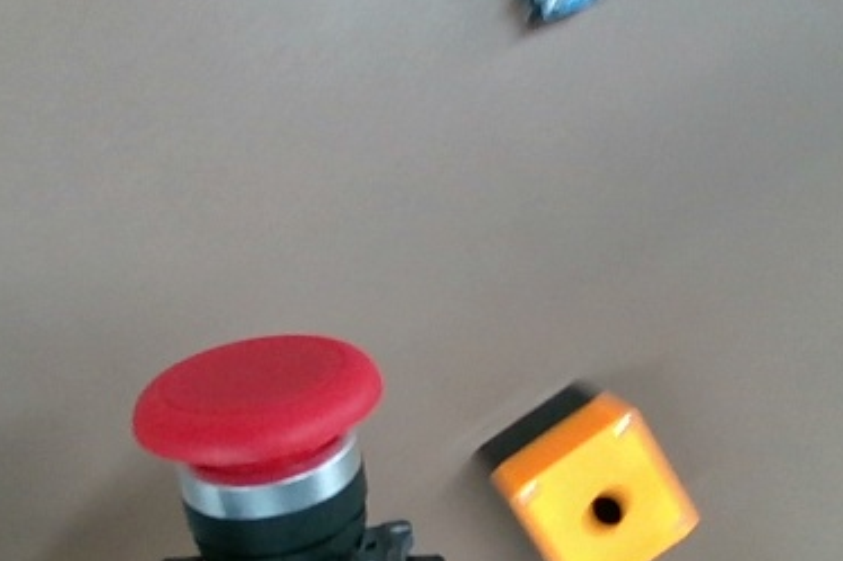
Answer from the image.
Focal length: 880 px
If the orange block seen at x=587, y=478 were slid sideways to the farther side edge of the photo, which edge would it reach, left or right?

Left

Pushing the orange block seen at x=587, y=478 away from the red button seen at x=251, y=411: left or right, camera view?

Right

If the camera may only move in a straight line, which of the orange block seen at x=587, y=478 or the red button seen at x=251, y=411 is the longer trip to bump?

The orange block

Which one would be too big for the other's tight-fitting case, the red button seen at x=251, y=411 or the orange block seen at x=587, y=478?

The orange block

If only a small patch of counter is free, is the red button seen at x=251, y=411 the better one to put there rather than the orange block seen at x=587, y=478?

Yes

